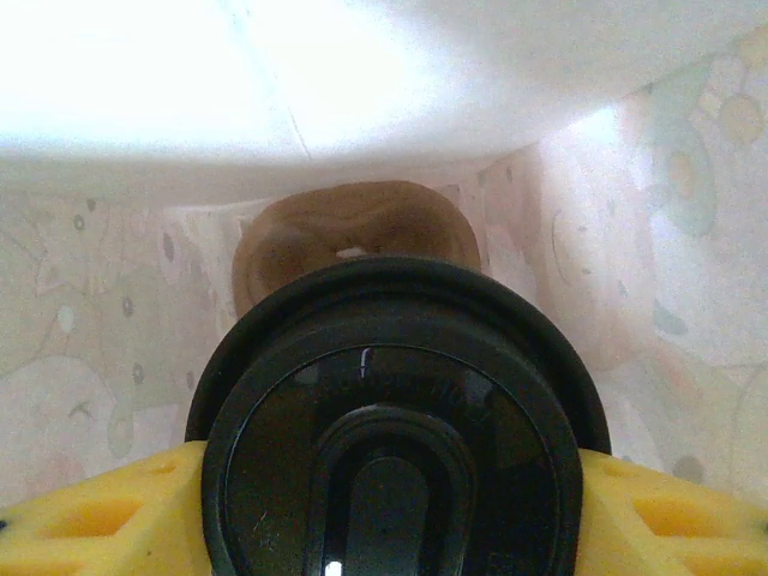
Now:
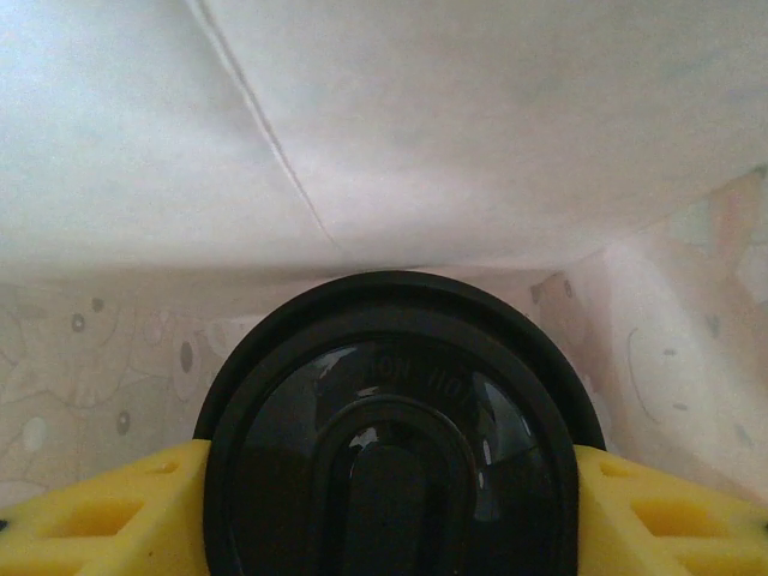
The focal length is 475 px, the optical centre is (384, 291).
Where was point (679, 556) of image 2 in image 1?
on the gripper
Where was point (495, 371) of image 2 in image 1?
moved
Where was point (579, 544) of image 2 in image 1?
on the gripper
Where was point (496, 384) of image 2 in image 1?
moved
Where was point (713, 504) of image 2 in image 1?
on the gripper
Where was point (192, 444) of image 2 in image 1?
on the gripper
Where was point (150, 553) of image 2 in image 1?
on the gripper
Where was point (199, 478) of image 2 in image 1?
on the gripper
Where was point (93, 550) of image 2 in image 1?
on the gripper
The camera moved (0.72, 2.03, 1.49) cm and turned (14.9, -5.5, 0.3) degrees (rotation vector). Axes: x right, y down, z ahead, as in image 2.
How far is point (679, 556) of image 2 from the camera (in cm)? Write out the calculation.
Match in image 1: it moves with the camera, so can't triangulate
Depth: about 5.7 cm
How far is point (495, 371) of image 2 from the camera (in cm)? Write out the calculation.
Match in image 1: it moved, so can't triangulate
Depth: about 8.2 cm
